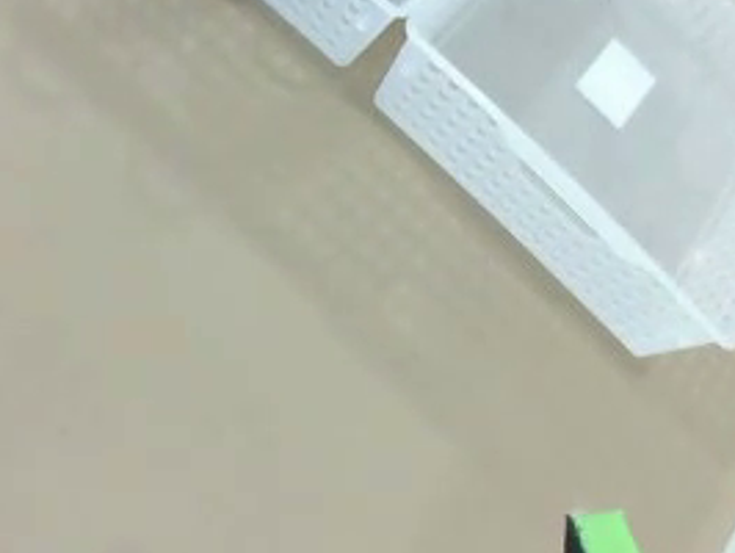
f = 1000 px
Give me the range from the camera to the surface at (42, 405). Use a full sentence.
Measured from the camera, the surface at (42, 405) is 40.1 centimeters away.

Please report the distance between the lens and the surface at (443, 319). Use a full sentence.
From the lens, the surface at (443, 319) is about 48.4 centimeters away.

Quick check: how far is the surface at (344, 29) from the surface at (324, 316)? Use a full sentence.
The surface at (324, 316) lies at a distance from the surface at (344, 29) of about 13.7 centimeters.

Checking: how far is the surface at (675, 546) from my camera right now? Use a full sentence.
The image puts the surface at (675, 546) at a depth of 49.9 centimeters.

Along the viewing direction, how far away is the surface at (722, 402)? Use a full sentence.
The z-distance from the camera to the surface at (722, 402) is 53.5 centimeters.

